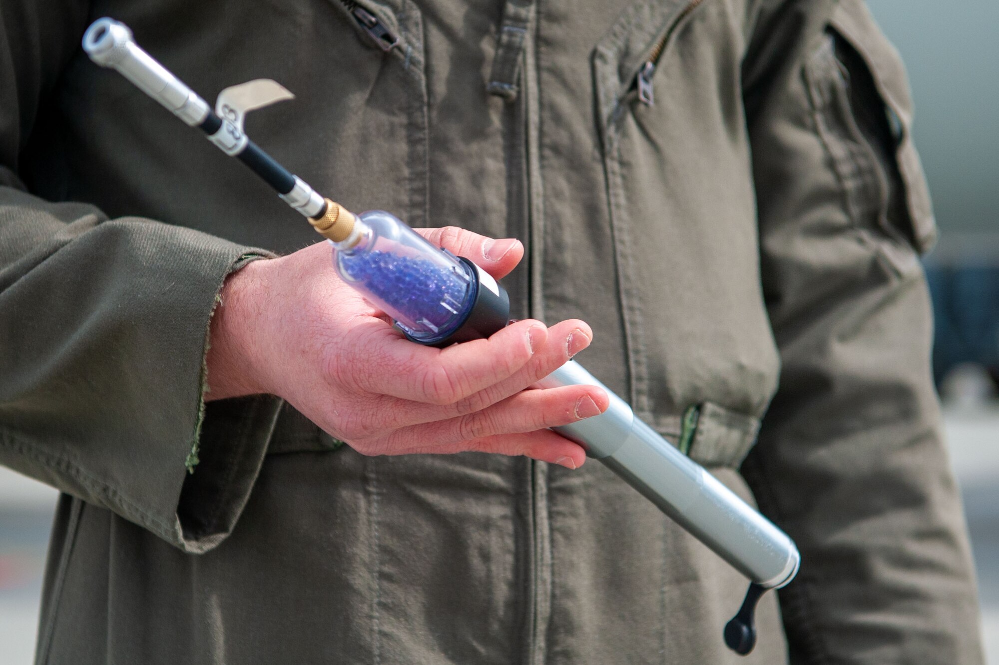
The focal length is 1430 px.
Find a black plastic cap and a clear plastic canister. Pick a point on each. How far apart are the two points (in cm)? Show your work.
Black plastic cap: at (479, 311), depth ≈ 58.9 cm
Clear plastic canister: at (407, 278), depth ≈ 57.5 cm
Difference in the image plane ≈ 3.2 cm
Depth difference = 58.9 - 57.5 = 1.4 cm
Straight-line distance = √(difference in the image plane² + depth difference²) = √(3.2² + 1.4²) = 3.5 cm
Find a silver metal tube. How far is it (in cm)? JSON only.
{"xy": [679, 486], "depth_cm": 68.6}
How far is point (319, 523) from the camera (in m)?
0.69
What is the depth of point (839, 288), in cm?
89.9
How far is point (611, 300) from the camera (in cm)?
74.0
